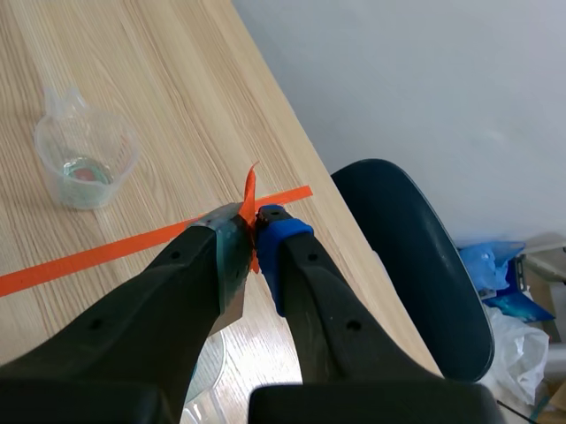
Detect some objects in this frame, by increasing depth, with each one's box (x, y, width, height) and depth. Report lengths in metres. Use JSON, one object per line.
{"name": "clear plastic cup", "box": [181, 332, 45, 92], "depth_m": 0.337}
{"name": "clear plastic cup", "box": [34, 87, 105, 122], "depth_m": 0.425}
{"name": "blue plastic bag", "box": [459, 242, 66, 50], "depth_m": 1.670}
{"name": "white plastic bag", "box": [486, 307, 63, 98], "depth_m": 1.681}

